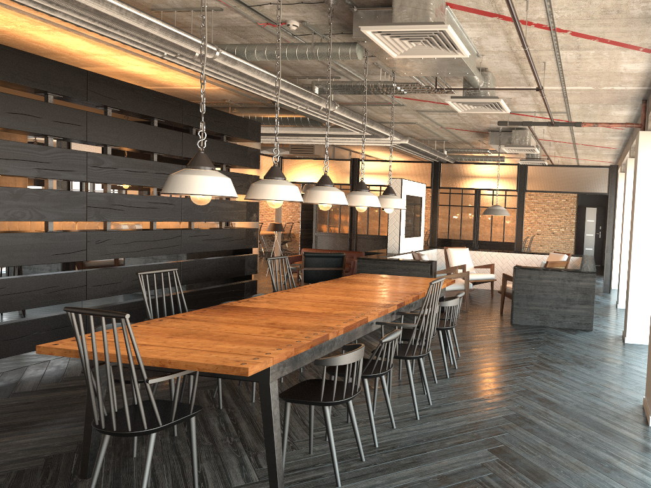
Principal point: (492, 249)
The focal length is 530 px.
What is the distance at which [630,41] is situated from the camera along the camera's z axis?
15.1ft

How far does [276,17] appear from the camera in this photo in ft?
14.5

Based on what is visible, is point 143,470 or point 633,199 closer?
point 143,470

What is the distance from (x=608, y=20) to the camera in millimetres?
4163

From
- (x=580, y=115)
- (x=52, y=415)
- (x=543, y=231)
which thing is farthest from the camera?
(x=543, y=231)

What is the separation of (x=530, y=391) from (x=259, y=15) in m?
3.92

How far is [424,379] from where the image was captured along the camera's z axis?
4.19 m

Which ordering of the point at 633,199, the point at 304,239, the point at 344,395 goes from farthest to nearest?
the point at 304,239
the point at 633,199
the point at 344,395

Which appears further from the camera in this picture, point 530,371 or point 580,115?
point 580,115

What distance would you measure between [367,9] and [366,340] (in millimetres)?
3675

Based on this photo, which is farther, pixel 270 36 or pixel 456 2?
pixel 270 36

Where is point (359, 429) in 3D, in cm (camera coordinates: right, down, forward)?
(-93, 125, 368)

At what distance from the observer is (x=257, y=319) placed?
3.41 m

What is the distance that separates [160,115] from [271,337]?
14.4 feet

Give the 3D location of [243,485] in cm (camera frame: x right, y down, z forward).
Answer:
(-135, 128, 287)

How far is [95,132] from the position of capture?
204 inches

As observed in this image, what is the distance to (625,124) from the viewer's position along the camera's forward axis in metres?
6.73

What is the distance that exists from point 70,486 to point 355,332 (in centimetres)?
166

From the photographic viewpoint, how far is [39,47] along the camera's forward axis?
5.64m

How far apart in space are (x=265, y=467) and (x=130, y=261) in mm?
3885

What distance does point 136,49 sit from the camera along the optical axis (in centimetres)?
555

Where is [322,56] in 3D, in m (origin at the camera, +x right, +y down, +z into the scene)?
(-1.49, -1.69, 4.62)

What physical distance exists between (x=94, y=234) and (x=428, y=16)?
413 centimetres
